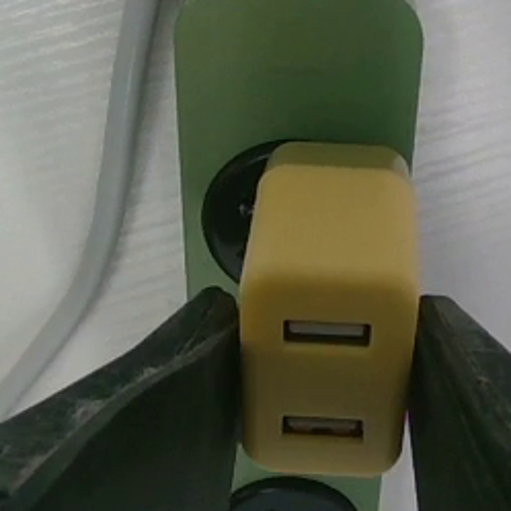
the green power strip located at (302, 54) depth value:
14.4cm.
the yellow plug located at (329, 282) depth value:
11.5cm.
the yellow plug located at (329, 282) span across:
2.6cm.
physical length of the yellow plug located at (329, 282):
5.6cm.
